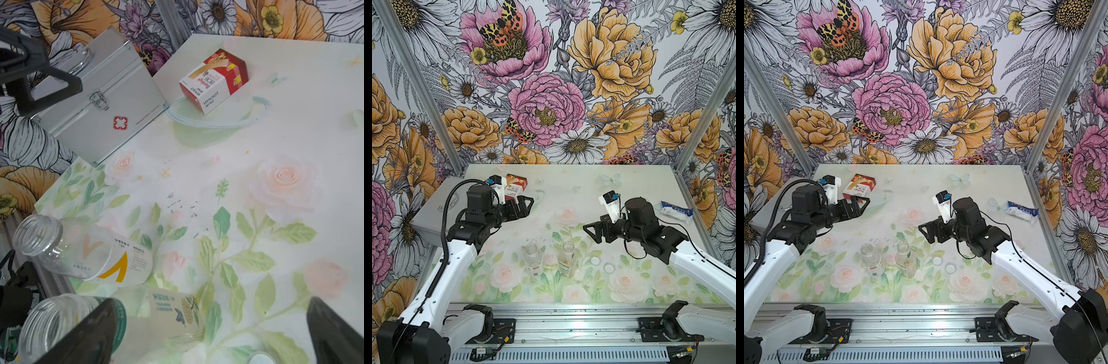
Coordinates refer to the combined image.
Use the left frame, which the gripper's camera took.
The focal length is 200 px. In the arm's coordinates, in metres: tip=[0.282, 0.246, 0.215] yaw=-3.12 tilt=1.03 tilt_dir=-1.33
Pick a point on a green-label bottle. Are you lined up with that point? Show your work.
Green-label bottle: at (164, 315)
Spot straight below the gripper: (267, 314)
Offset right in the picture ≈ -0.089 m
Offset up in the picture ≈ -0.003 m
Picture right, in the arm's axes = (cos(yaw), sin(yaw)) = (cos(-3.12), sin(-3.12)) = (-1.000, -0.022)
Picture up, in the arm's axes = (-sin(yaw), cos(yaw)) = (0.022, -1.000)
Move = offset right × picture right + offset up × picture up = -0.089 × (-1.000, -0.022) + (-0.003) × (0.022, -1.000) = (0.089, 0.005) m
New position = tip + move = (0.282, 0.246) + (0.089, 0.005) = (0.371, 0.251) m
Length of the move = √(0.089² + 0.005²) = 0.089 m
Lined up (within 0.02 m)? 0.089 ≥ 0.02, so no
